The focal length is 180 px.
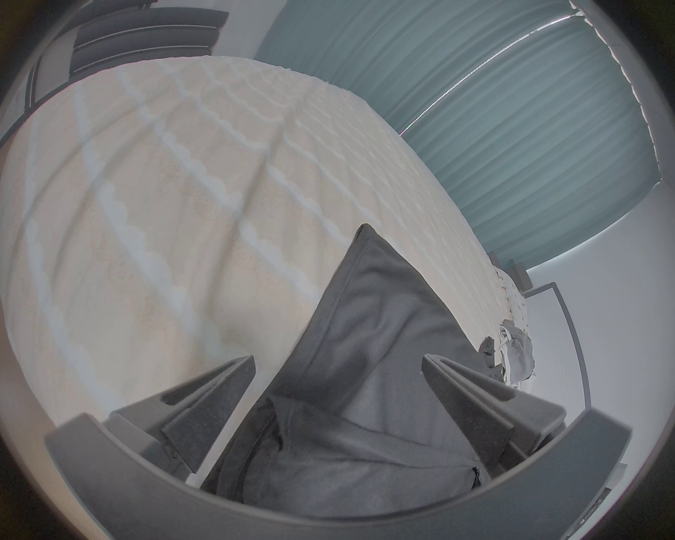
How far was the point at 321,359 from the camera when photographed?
0.125 meters

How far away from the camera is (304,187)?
0.195 metres

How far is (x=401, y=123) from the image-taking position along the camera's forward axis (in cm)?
107.7

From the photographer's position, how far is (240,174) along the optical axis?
0.145m

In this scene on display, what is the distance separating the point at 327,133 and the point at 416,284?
0.321 m

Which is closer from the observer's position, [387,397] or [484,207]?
[387,397]

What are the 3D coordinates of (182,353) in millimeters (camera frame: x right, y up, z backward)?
(-88, -47, -79)

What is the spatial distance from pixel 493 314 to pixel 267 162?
2.780 ft

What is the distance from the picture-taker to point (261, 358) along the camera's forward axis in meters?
0.107

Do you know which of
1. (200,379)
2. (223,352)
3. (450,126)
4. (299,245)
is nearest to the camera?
(200,379)

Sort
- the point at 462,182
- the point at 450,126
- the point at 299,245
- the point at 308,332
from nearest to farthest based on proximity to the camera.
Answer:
1. the point at 308,332
2. the point at 299,245
3. the point at 450,126
4. the point at 462,182

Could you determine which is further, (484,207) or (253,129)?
(484,207)

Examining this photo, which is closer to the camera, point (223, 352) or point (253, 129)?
point (223, 352)

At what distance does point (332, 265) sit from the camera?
176mm

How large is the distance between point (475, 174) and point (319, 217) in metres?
1.530

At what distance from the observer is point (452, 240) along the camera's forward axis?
516mm

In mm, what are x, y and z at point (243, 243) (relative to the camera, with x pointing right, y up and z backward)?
(-71, 21, -130)

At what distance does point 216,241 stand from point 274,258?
0.149ft

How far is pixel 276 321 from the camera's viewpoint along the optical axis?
0.404 ft

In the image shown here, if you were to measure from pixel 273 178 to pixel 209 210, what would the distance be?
3.19 inches

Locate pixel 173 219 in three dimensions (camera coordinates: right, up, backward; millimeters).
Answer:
(-115, 36, -99)

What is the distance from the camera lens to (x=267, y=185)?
0.540 feet

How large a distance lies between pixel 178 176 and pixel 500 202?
5.883 ft
